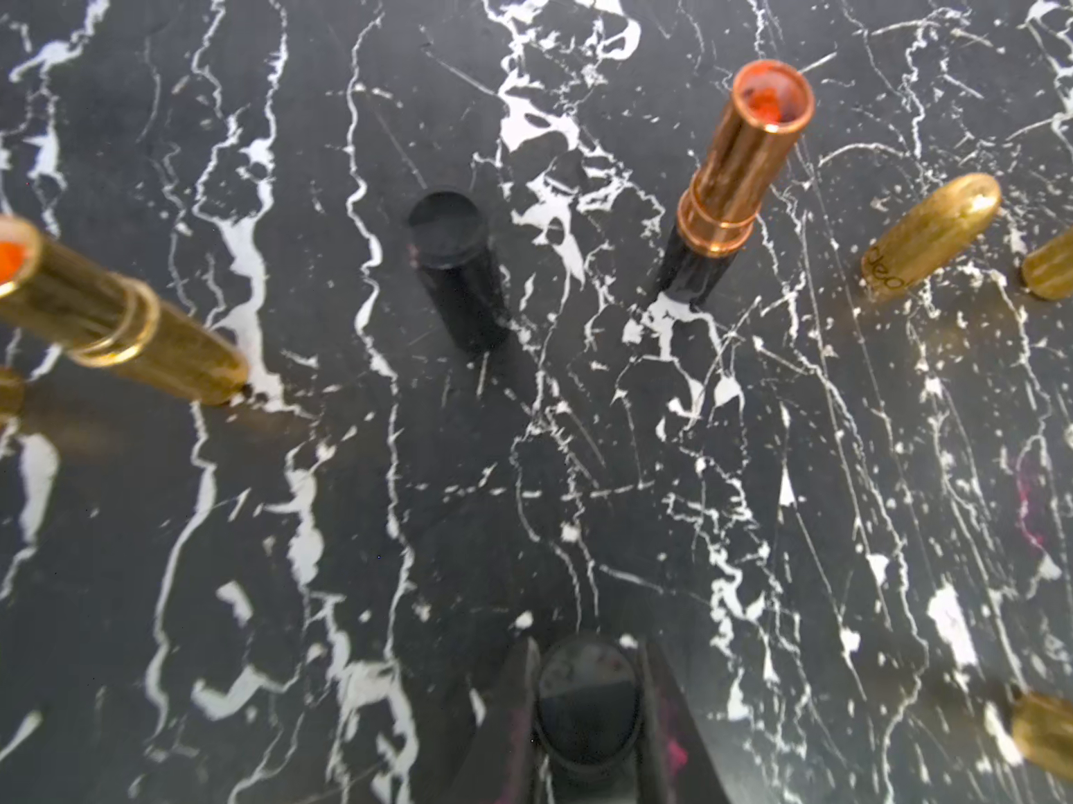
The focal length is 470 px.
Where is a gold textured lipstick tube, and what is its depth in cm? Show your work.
Position in the image: (77, 316)
Opposite edges: (71, 357), (112, 272)
Size in the image = √((112 - 71)² + (357 - 272)²) = 94 px
Actual size ≈ 1.9 cm
Depth = focal length · actual size / size in the image = 470 · 1.9 / 94 = 9.5 cm
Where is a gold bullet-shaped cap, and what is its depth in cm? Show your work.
Position in the image: (941, 226)
Opposite edges: (911, 208), (950, 260)
Size in the image = √((950 - 911)² + (260 - 208)²) = 65 px
Actual size ≈ 1.8 cm
Depth = focal length · actual size / size in the image = 470 · 1.8 / 65 = 13.0 cm
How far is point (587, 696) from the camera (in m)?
0.08
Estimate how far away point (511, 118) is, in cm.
16.4
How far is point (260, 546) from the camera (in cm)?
12.4
